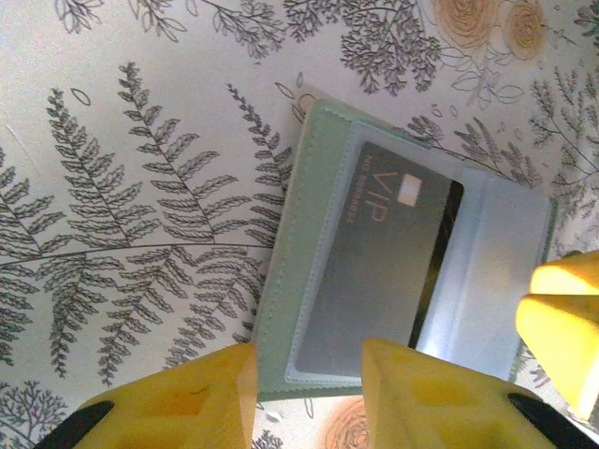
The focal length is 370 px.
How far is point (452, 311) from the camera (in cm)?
16.1
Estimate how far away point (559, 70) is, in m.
0.19
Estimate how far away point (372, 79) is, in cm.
13.7
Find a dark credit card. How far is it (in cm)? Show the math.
Pixel: (400, 210)
Edges: (348, 375), (415, 163)
Apparent span = sqrt((415 - 348)**2 + (375 - 163)**2) = 222 px
Actual span ~ 8.8 cm
Distance from the camera = focal length * actual span / apparent span = 370 * 8.8 / 222 = 14.7 cm
